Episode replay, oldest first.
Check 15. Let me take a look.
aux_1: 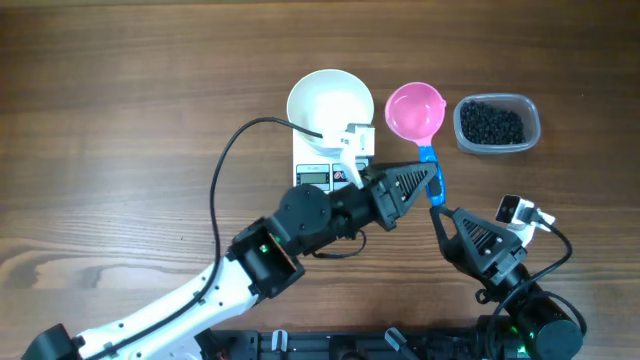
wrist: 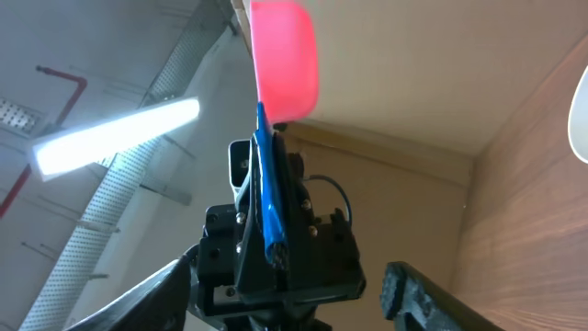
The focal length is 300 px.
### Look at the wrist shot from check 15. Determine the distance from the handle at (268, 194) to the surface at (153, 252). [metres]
2.44

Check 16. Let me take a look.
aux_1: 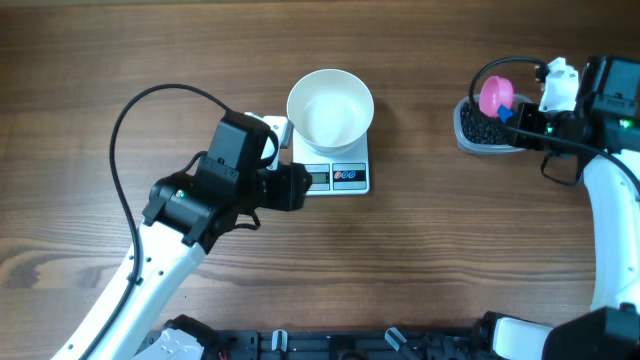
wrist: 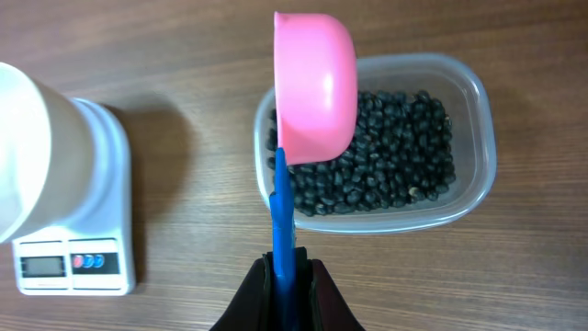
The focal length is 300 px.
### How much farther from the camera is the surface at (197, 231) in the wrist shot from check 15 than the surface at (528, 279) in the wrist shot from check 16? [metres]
2.01

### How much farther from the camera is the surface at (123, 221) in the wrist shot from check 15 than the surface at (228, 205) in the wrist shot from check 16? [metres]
1.93

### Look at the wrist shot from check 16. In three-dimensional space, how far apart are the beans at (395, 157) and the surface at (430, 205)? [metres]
0.04

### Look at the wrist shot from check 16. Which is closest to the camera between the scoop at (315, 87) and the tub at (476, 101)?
scoop

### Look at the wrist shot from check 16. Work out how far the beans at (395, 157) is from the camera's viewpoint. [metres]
0.23

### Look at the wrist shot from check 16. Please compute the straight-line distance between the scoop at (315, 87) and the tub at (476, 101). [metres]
0.13

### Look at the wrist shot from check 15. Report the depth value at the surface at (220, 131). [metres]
2.56

